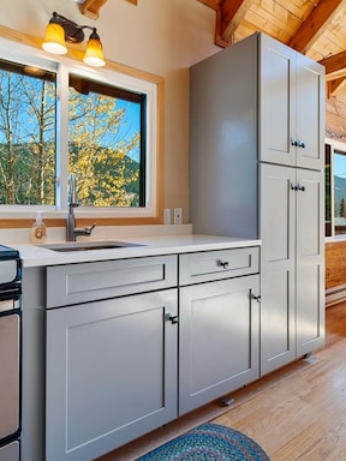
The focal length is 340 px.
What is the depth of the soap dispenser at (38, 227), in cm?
182.2
